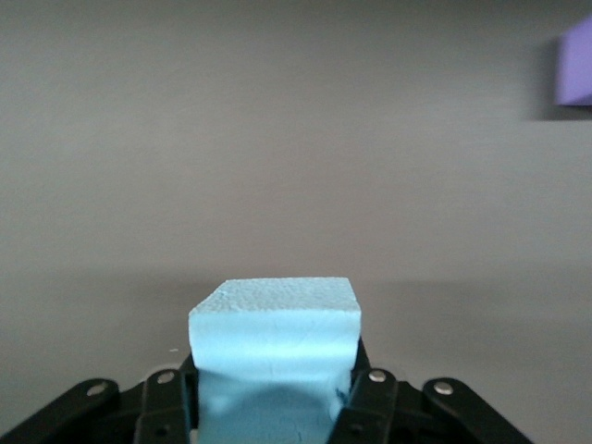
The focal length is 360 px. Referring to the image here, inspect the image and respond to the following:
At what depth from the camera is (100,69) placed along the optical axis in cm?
33.4

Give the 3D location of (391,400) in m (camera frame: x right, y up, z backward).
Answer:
(0.027, -0.051, -0.103)

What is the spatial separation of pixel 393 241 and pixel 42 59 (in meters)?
0.37

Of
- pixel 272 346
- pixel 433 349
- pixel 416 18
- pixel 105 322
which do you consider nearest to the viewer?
pixel 272 346

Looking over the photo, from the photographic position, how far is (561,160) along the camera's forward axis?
31.0 centimetres

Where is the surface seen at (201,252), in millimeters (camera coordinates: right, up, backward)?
(-93, -28, -342)

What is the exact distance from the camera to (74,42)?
13.12 inches

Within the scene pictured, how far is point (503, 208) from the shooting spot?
31.8 cm

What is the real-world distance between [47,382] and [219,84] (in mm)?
349

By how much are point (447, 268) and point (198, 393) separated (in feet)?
0.87

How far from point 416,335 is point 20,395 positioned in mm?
409

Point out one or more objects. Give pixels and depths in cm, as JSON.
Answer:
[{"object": "blue block", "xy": [276, 348], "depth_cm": 11.7}]

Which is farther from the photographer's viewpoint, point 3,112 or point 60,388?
point 60,388

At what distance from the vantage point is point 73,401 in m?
0.10

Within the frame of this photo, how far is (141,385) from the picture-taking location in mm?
118

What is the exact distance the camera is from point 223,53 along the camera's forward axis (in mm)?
324

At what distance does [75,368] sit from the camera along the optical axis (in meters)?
0.36
